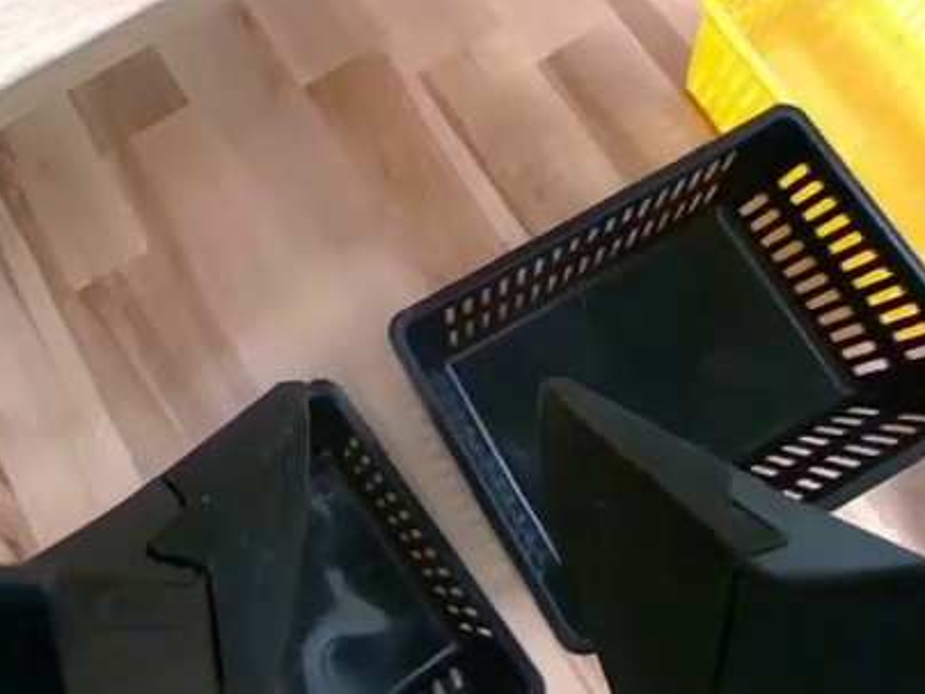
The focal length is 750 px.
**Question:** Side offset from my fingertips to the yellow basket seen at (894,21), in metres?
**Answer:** right by 0.216

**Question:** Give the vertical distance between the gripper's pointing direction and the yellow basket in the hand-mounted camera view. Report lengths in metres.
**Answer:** up by 0.050

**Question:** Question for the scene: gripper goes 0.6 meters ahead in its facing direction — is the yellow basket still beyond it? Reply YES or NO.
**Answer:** NO

